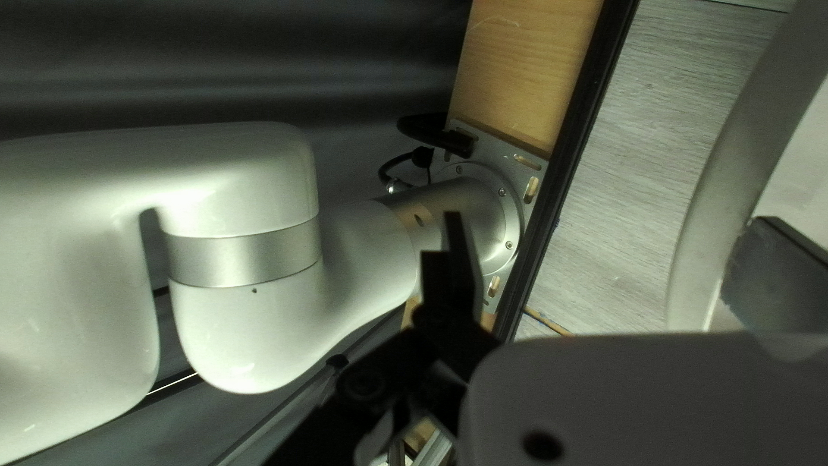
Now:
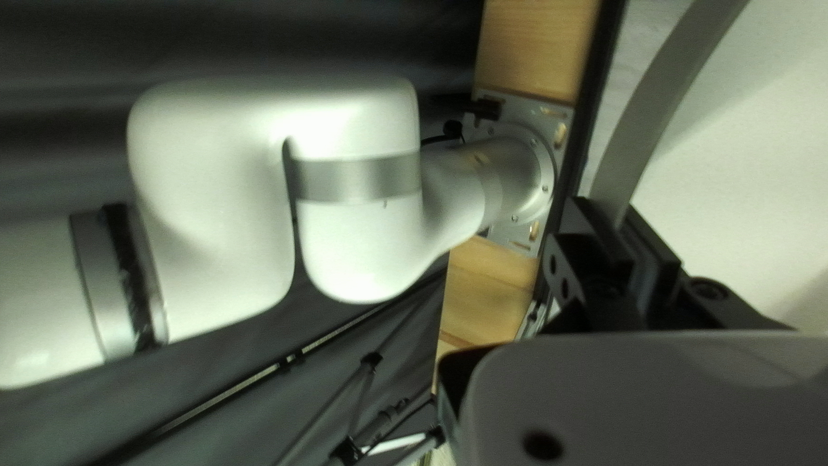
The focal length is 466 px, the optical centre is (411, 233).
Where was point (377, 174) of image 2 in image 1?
[248, 255]
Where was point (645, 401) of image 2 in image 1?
on the gripper
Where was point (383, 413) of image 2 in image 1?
hidden
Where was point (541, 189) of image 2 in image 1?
[504, 245]
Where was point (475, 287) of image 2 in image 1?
hidden
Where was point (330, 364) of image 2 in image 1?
hidden
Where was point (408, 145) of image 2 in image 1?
[299, 217]
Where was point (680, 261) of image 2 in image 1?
moved
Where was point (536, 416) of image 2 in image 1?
on the gripper
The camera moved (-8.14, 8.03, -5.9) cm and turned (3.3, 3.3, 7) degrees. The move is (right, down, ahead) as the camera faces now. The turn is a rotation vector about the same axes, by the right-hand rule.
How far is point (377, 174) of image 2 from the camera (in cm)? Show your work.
Match in image 1: (248, 255)
Lens distortion: small
With the camera's turn undone = (248, 255) rotated by (-3.3, -3.3, -7) degrees = (222, 305)
Parallax in x = 222 - 377 = -155 px
Pixels from centre = 222 - 411 = -189 px
Depth = (focal length * move right - pixels from centre * move ahead) / parallax = (466 * (-8.14) - (-189) * (-5.9)) / (-155) = (-3793.24 - 1115.1) / (-155) = -4908.34 / (-155) = 31.7 cm
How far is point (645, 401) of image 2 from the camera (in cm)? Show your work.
Match in image 1: it moves with the camera, so can't triangulate
Depth ≈ 6.9 cm
